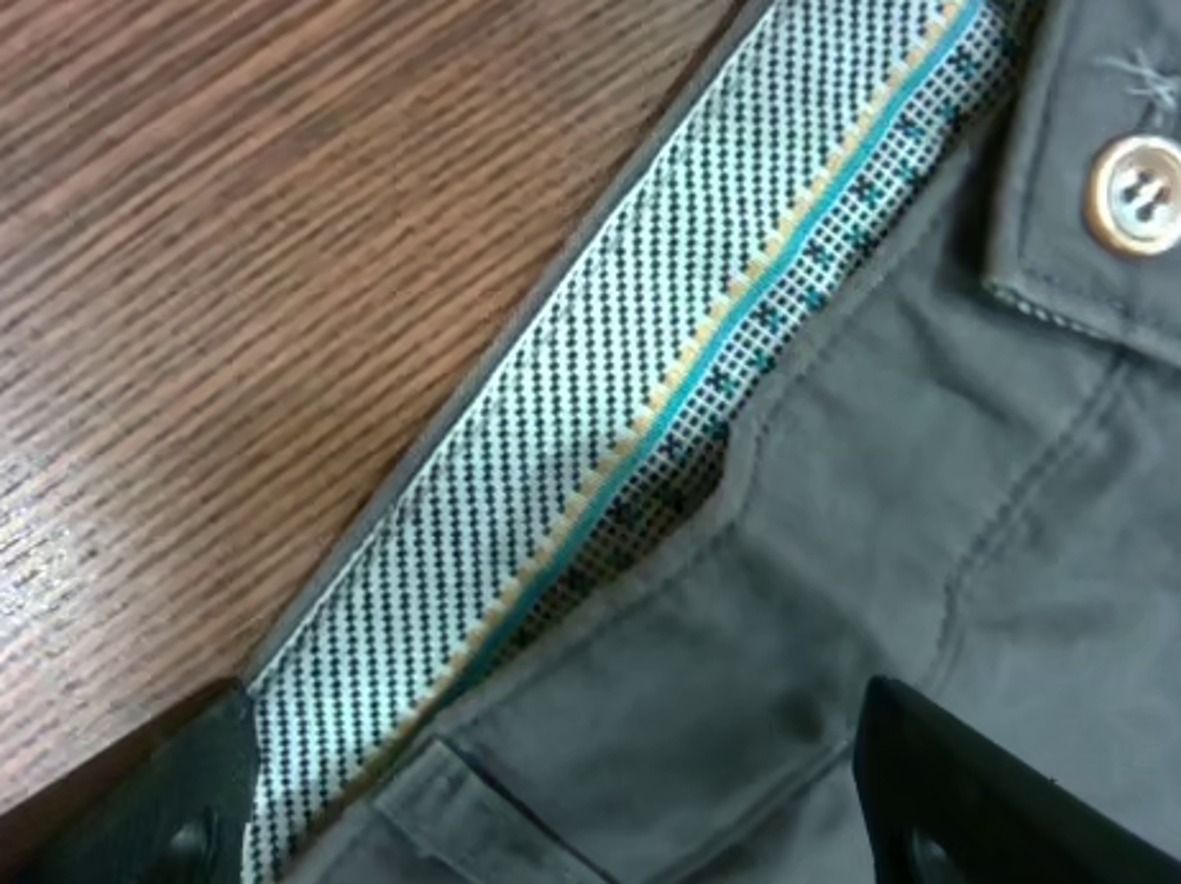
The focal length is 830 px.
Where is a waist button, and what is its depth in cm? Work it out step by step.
Pixel: (1136, 192)
Endpoints: (1142, 136), (1142, 256)
Span in the image = 256 − 136 = 120 px
Real span ≈ 1.5 cm
Distance = focal length × real span ÷ span in the image = 830 × 1.5 ÷ 120 = 10.4 cm
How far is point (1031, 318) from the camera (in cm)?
10.9
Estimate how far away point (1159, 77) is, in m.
0.10
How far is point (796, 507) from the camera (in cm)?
10.7
